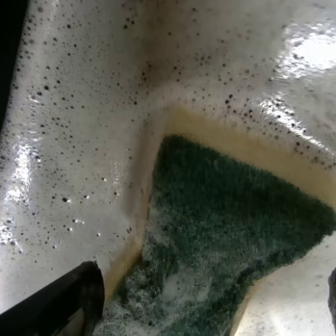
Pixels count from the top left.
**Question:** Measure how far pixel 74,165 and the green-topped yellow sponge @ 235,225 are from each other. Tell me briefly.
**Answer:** It comes to 56 millimetres.

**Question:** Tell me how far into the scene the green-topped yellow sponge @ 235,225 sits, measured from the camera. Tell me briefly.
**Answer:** Its depth is about 98 millimetres.

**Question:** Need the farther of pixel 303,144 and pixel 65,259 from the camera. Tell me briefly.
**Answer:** Pixel 65,259, I'd say.

